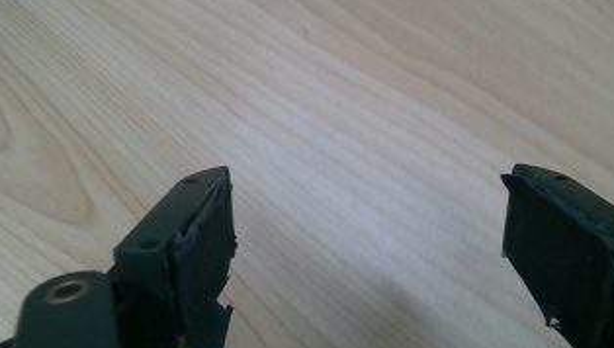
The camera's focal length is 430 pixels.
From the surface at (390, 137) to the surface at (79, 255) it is 104 mm.
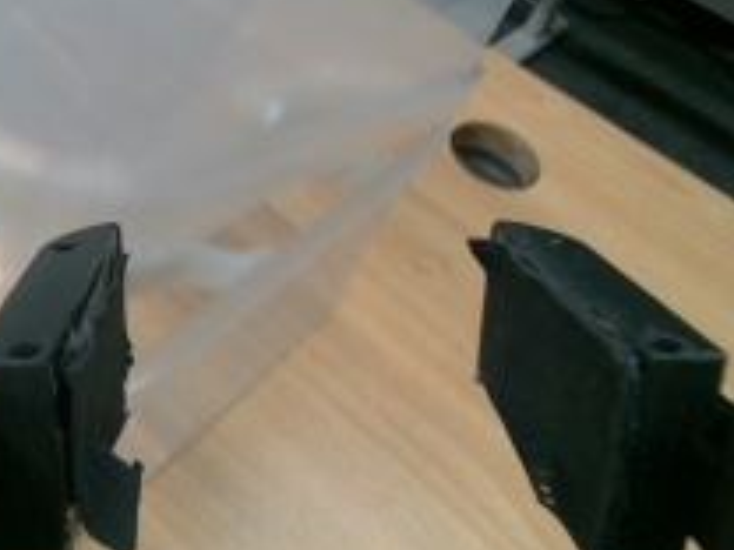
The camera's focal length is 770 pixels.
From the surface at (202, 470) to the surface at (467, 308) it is 138 mm.
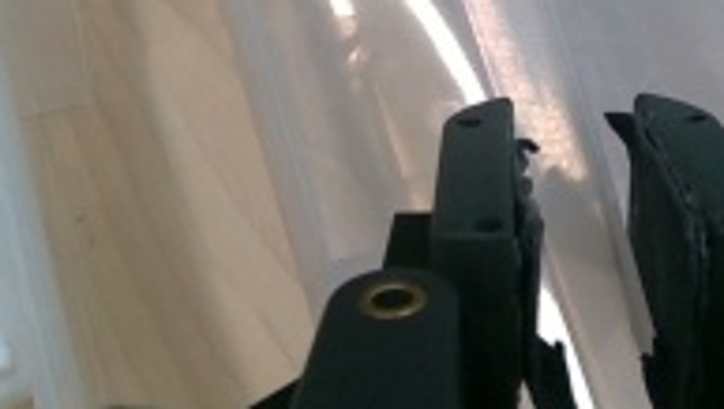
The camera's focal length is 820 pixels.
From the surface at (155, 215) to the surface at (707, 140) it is 211 mm.
